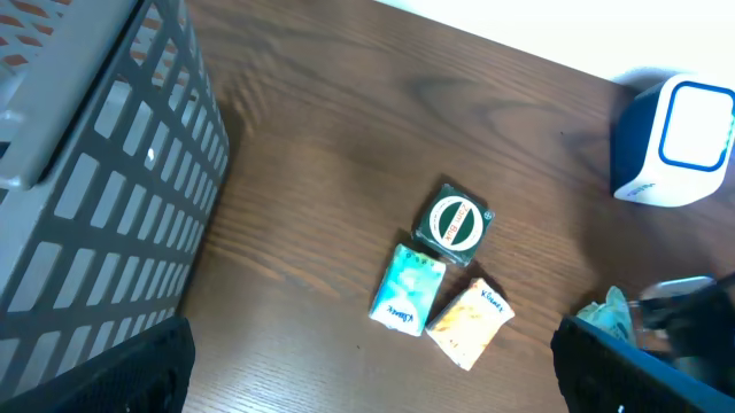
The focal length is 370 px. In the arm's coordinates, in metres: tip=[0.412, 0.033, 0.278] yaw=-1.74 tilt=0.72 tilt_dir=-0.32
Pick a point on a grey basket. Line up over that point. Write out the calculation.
Grey basket: pixel (116, 142)
Spot straight below the gripper: (332, 313)
Gap right in the image ~ -0.104 m
Gap up in the image ~ 0.077 m
Image right, in the arm's axes = (cos(yaw), sin(yaw)) = (cos(-1.74), sin(-1.74)) = (-0.168, -0.986)
Image up, in the arm's axes = (-sin(yaw), cos(yaw)) = (0.986, -0.168)
Move = gap right * image right + gap up * image up = -0.104 * (-0.168, -0.986) + 0.077 * (0.986, -0.168) = (0.093, 0.090) m
New position = tip + move = (0.412, 0.033) + (0.093, 0.090) = (0.505, 0.123) m
Distance to move = sqrt(0.093**2 + 0.090**2) = 0.129 m
Lined up already (within 0.02 m)? 0.129 >= 0.02, so no
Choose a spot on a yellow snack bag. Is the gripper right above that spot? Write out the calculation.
Yellow snack bag: pixel (465, 326)
Spot straight below the gripper: (332, 313)
Gap right in the image ~ 0.125 m
Gap up in the image ~ -0.011 m
Image right, in the arm's axes = (cos(yaw), sin(yaw)) = (cos(-1.74), sin(-1.74)) = (-0.168, -0.986)
Image up, in the arm's axes = (-sin(yaw), cos(yaw)) = (0.986, -0.168)
Move = gap right * image right + gap up * image up = 0.125 * (-0.168, -0.986) + (-0.011) * (0.986, -0.168) = (-0.032, -0.121) m
New position = tip + move = (0.412, 0.033) + (-0.032, -0.121) = (0.380, -0.088) m
Distance to move = sqrt((-0.032)**2 + (-0.121)**2) = 0.125 m
Lined up (within 0.02 m)? 0.125 >= 0.02, so no
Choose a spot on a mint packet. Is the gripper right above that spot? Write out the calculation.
Mint packet: pixel (415, 273)
Spot straight below the gripper: (332, 313)
Gap right in the image ~ 0.077 m
Gap up in the image ~ 0.038 m
Image right, in the arm's axes = (cos(yaw), sin(yaw)) = (cos(-1.74), sin(-1.74)) = (-0.168, -0.986)
Image up, in the arm's axes = (-sin(yaw), cos(yaw)) = (0.986, -0.168)
Move = gap right * image right + gap up * image up = 0.077 * (-0.168, -0.986) + 0.038 * (0.986, -0.168) = (0.025, -0.082) m
New position = tip + move = (0.412, 0.033) + (0.025, -0.082) = (0.437, -0.049) m
Distance to move = sqrt(0.025**2 + (-0.082)**2) = 0.086 m
Lined up (within 0.02 m)? 0.086 >= 0.02, so no
